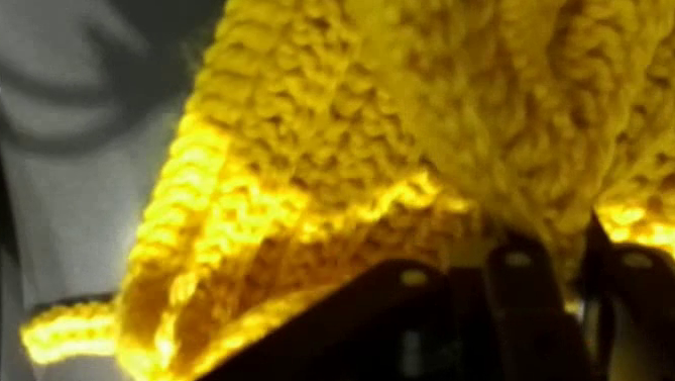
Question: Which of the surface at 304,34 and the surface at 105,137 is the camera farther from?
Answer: surface at 105,137

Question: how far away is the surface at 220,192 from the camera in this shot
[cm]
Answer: 16.3

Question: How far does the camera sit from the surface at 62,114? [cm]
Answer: 19.9

